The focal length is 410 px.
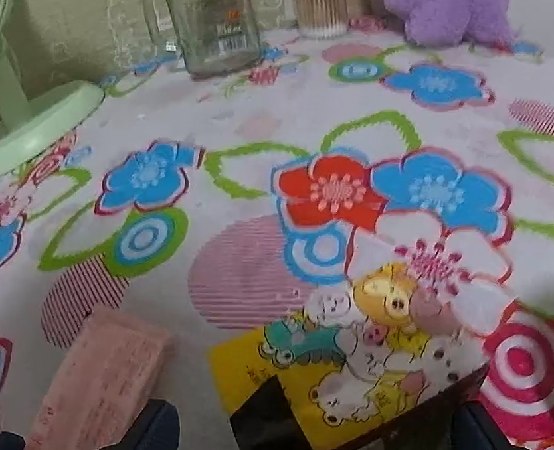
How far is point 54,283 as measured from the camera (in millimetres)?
197

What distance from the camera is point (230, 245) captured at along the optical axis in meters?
0.19

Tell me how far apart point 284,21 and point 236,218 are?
364 mm

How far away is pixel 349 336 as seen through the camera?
0.11m

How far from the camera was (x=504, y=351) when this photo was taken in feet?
0.40

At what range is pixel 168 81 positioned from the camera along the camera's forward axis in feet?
1.28

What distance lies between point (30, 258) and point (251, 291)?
155 mm

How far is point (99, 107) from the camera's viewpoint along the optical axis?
15.39 inches

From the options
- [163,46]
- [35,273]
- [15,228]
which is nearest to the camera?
[35,273]

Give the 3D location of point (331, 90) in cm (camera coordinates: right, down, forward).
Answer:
(3.9, -10.3, 29.6)

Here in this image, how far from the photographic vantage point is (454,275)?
5.93 inches

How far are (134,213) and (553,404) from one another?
222mm

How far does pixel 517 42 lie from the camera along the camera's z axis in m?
0.36

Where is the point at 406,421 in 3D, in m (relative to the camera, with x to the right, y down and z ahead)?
(0.035, 0.052, 0.096)

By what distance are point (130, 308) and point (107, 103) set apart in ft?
0.98

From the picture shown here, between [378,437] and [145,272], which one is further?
[145,272]

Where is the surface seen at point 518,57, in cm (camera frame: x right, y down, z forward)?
(22.4, -17.4, 32.4)

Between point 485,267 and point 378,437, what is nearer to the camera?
point 378,437

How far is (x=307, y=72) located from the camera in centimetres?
33.3

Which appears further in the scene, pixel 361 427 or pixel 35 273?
pixel 35 273

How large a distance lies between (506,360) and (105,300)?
171 millimetres

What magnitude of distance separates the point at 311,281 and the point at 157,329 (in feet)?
0.21

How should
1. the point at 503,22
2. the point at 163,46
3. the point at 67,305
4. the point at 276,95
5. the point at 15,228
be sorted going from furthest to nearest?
the point at 163,46 → the point at 503,22 → the point at 276,95 → the point at 15,228 → the point at 67,305
